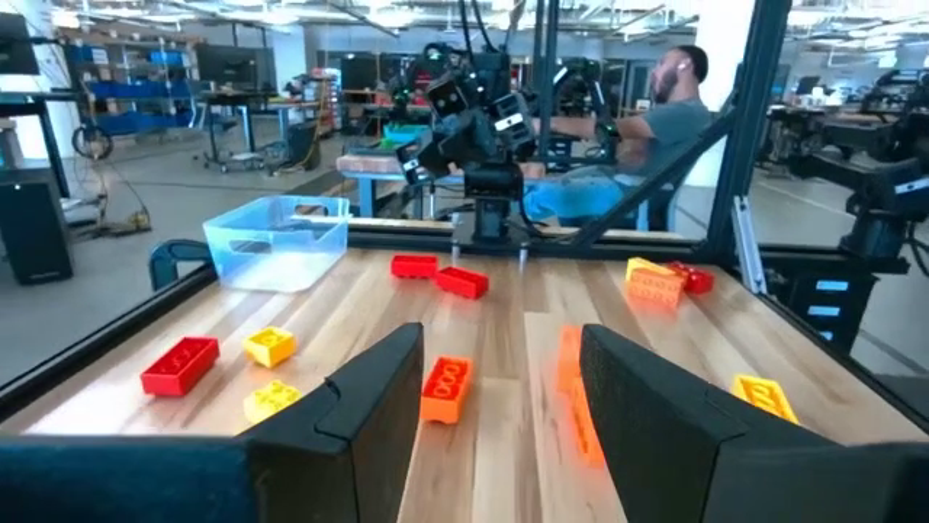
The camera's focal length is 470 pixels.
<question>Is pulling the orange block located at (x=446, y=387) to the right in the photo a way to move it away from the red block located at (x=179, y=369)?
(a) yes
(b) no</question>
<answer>a</answer>
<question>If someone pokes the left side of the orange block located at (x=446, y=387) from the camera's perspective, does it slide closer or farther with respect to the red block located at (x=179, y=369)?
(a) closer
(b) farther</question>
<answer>b</answer>
